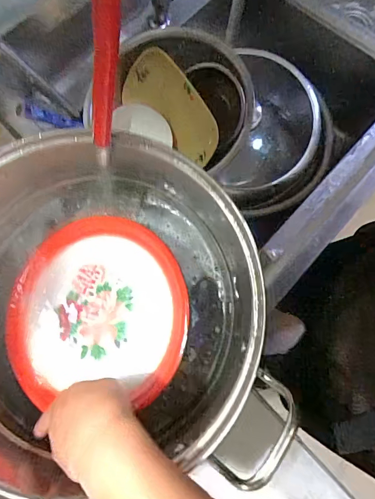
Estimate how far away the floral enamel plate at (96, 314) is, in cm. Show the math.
Endpoints: (134, 221), (135, 409)
Physical size ≈ 23.5 cm
Size in the image = √((135 - 134)² + (409 - 221)²) = 188 px
Focal length ≈ 380 px
Distance from the camera = focal length × physical size / size in the image = 380 × 23.5 / 188 = 47.5 cm
